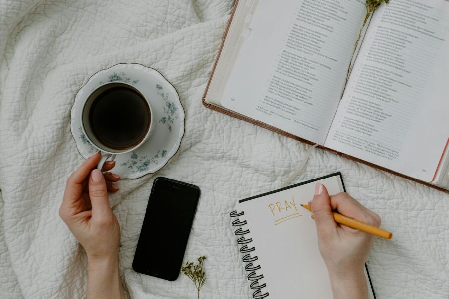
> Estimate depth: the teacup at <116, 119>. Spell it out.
Sixty centimetres.
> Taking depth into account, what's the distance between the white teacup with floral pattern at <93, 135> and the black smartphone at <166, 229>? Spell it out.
Eighteen centimetres.
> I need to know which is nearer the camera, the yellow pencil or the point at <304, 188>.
The yellow pencil.
